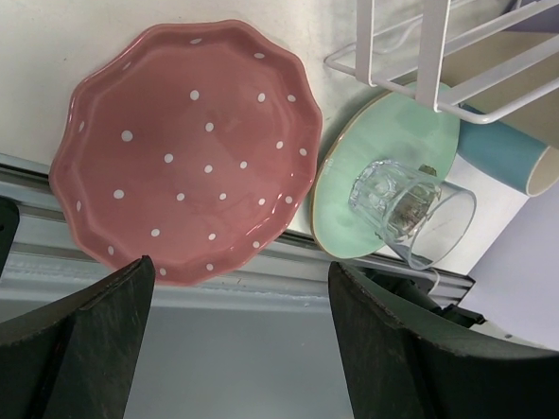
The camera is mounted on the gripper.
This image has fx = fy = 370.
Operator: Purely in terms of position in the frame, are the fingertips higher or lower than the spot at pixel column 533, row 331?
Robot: Higher.
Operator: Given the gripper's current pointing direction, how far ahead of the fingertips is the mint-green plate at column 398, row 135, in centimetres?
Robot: 22.2 centimeters.
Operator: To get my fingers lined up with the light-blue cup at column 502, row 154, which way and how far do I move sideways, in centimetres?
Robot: 25.0 centimeters to the right.
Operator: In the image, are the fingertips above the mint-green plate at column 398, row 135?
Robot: No.
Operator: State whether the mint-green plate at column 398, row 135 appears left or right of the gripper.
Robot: Right.
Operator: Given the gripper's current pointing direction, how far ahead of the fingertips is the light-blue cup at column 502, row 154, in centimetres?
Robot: 20.6 centimeters.
